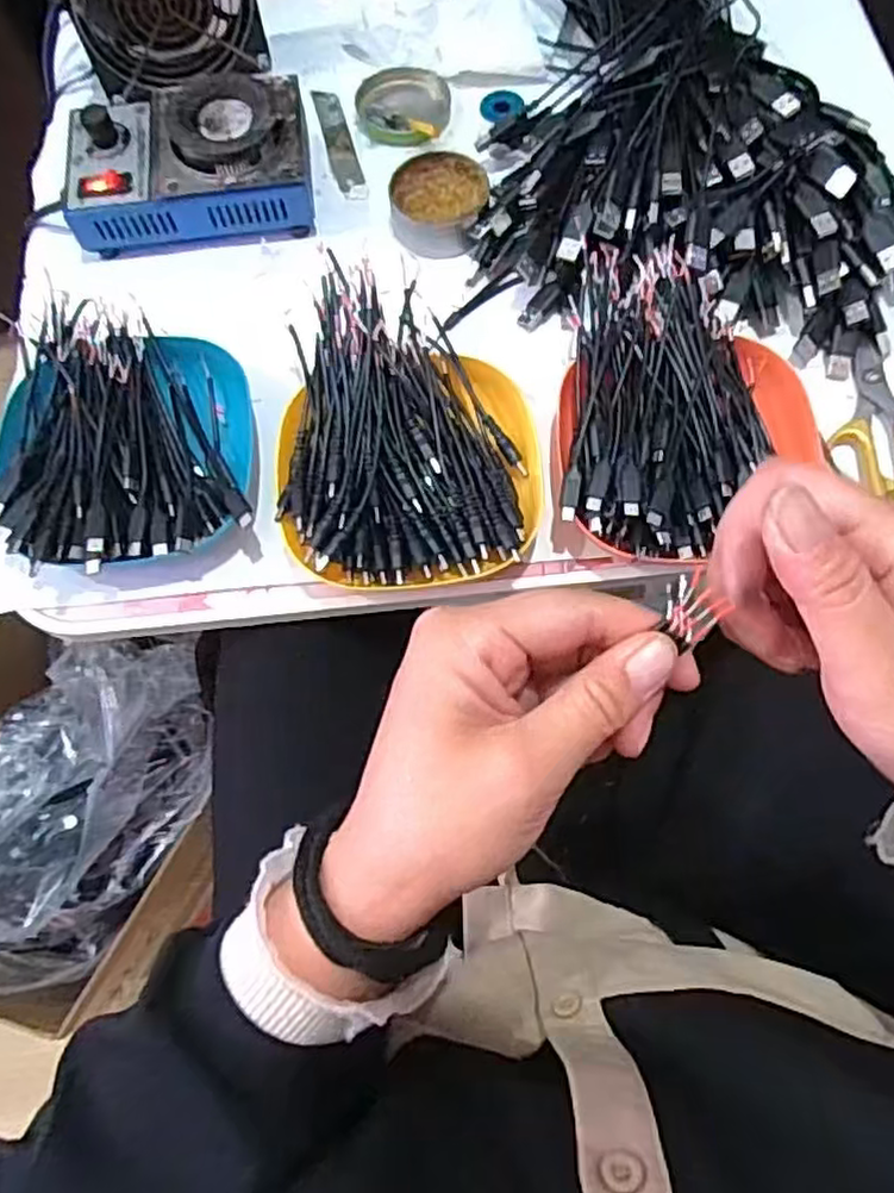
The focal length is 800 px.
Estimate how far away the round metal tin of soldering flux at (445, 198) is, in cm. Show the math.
Opposite edges: (439, 151), (439, 259)
Real size ≈ 7.0 cm
Size in the image = 259 − 151 = 108 px
Distance from the camera = focal length × real size / size in the image = 800 × 7.0 / 108 = 51.9 cm
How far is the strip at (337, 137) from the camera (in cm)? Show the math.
Opposite edges: (322, 91), (354, 197)
Real size ≈ 7.7 cm
Size in the image = √((354 − 322)² + (197 − 91)²) = 111 px
Distance from the camera = focal length × real size / size in the image = 800 × 7.7 / 111 = 55.5 cm
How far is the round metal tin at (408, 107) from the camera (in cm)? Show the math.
Opposite edges: (354, 105), (451, 105)
Real size ≈ 6.8 cm
Size in the image = 451 − 354 = 97 px
Distance from the camera = focal length × real size / size in the image = 800 × 6.8 / 97 = 56.1 cm
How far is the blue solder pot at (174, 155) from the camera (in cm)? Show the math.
Opposite edges: (65, 166), (310, 166)
Real size ≈ 15.7 cm
Size in the image = 310 − 65 = 245 px
Distance from the camera = focal length × real size / size in the image = 800 × 15.7 / 245 = 51.3 cm
